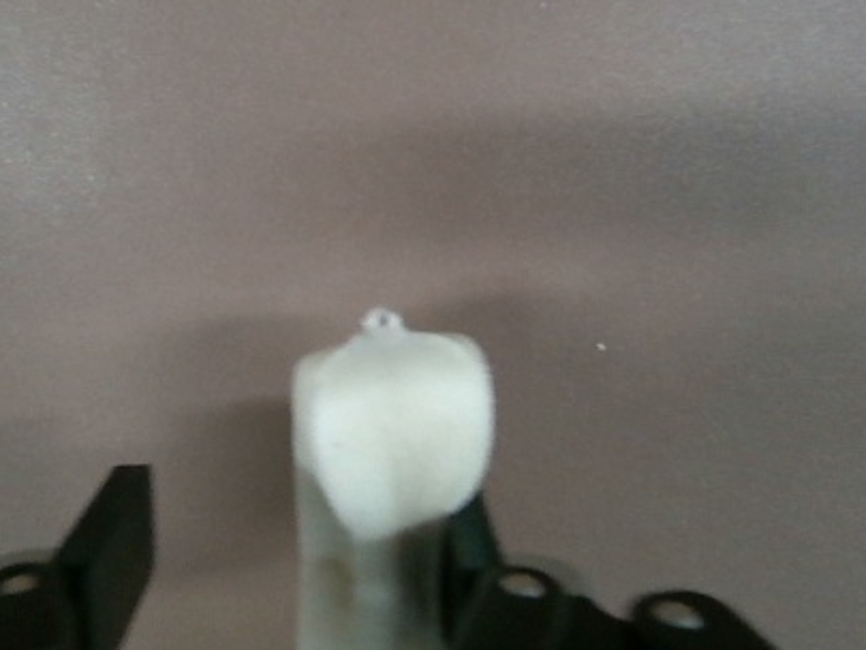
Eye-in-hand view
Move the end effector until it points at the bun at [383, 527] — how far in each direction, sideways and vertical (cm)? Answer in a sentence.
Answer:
The sideways and vertical offset from the gripper's axis to the bun at [383, 527] is 1.7 centimetres right and 1.7 centimetres up.
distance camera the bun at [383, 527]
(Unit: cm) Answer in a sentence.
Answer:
The bun at [383, 527] has a depth from the camera of 13.3 centimetres.
